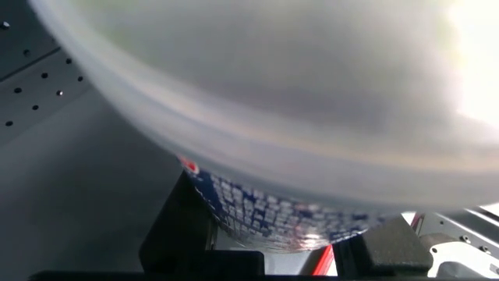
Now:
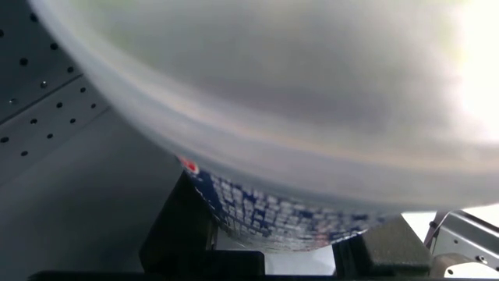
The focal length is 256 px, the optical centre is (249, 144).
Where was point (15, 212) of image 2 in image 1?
out of view
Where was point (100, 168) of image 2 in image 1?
[87, 141]
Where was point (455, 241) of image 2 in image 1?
[441, 222]
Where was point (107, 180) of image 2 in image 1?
[94, 152]
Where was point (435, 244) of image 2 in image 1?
[421, 225]
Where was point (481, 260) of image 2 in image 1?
[465, 239]
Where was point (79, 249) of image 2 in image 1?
[65, 217]
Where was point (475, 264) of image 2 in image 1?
[459, 244]
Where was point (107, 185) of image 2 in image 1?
[94, 157]
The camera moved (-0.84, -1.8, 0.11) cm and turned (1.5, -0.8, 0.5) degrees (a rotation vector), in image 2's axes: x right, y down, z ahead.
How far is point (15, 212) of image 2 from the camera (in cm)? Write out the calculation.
Match in image 1: out of view, so can't triangulate
Estimated depth ≈ 20.1 cm
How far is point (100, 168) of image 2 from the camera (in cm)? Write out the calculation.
Match in image 1: (87, 141)
Lens distortion: small
Without the rotation = (87, 141) rotated by (-1.5, 0.8, -0.5) degrees = (92, 149)
Shift in y = 149 - 168 = -19 px
Pixels from centre = 149 - 144 = 5 px
Depth = (focal length × move down - pixels from centre × move ahead) / shift = (256 × (-1.8) - 5 × 0.11) / (-19) = (-460.8 - 0.55) / (-19) = -461.35 / (-19) = 24.3 cm
